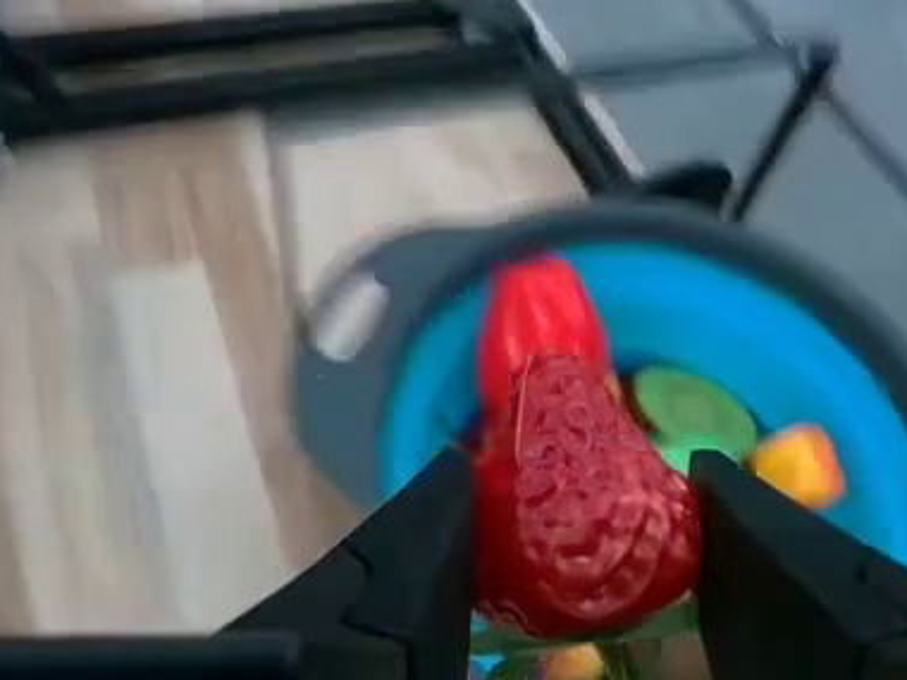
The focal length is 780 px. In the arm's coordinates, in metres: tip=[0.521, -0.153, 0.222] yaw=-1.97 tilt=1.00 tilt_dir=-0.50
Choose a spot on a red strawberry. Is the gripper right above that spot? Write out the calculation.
Red strawberry: at (566, 511)
Going straight down, the gripper lands at: (584, 482)
Gap right in the image ~ -0.007 m
Gap up in the image ~ -0.014 m
Image right, in the arm's axes = (cos(yaw), sin(yaw)) = (cos(-1.97), sin(-1.97)) = (-0.389, -0.921)
Image up, in the arm's axes = (-sin(yaw), cos(yaw)) = (0.921, -0.389)
Move = gap right * image right + gap up * image up = -0.007 * (-0.389, -0.921) + (-0.014) * (0.921, -0.389) = (-0.010, 0.012) m
Target = tip + move = (0.521, -0.153) + (-0.010, 0.012) = (0.511, -0.141) m
Length of the move = sqrt((-0.010)**2 + 0.012**2) = 0.016 m
Lined up (within 0.02 m)? 0.016 < 0.02, so yes
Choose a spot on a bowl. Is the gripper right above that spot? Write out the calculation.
Bowl: at (891, 394)
Going straight down, the gripper lands at: (584, 482)
Gap right in the image ~ 0.140 m
Gap up in the image ~ 0.099 m
Image right, in the arm's axes = (cos(yaw), sin(yaw)) = (cos(-1.97), sin(-1.97)) = (-0.389, -0.921)
Image up, in the arm's axes = (-sin(yaw), cos(yaw)) = (0.921, -0.389)
Move = gap right * image right + gap up * image up = 0.140 * (-0.389, -0.921) + 0.099 * (0.921, -0.389) = (0.037, -0.167) m
Target = tip + move = (0.521, -0.153) + (0.037, -0.167) = (0.558, -0.320) m
Length of the move = sqrt(0.037**2 + (-0.167)**2) = 0.171 m
Lined up (within 0.02 m)? 0.171 >= 0.02, so no
